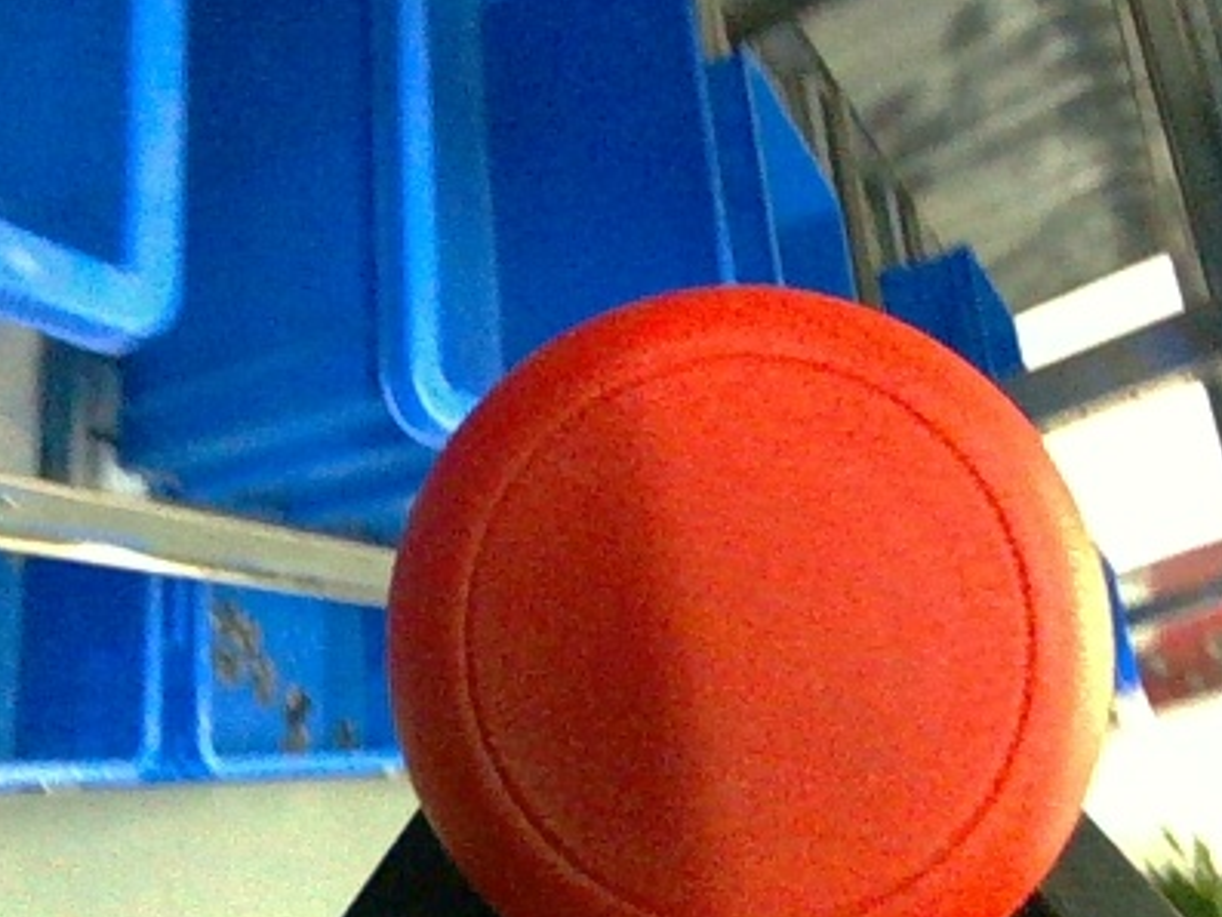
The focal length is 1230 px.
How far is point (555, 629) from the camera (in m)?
0.07
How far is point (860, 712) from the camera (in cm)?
6.3
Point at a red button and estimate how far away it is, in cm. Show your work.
Location: (746, 644)
Edge pixels: (389, 652), (1112, 652)
Size in the image = 1112 - 389 = 723 px
Physical size: about 3.8 cm
Depth = focal length * physical size / size in the image = 1230 * 3.8 / 723 = 6.5 cm
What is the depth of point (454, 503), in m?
0.07
